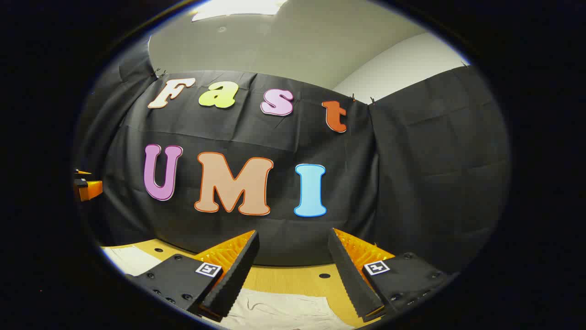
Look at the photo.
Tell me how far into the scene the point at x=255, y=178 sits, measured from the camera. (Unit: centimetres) Maybe 69.2 cm.
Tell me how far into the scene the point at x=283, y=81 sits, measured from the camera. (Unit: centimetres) Maybe 101.0 cm.
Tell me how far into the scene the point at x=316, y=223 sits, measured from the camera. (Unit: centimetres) Maybe 71.5 cm.
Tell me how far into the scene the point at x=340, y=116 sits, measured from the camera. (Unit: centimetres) Maybe 108.6 cm.
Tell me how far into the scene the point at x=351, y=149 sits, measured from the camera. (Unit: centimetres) Maybe 100.3 cm.
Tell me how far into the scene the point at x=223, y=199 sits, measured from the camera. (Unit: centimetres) Maybe 61.2 cm.
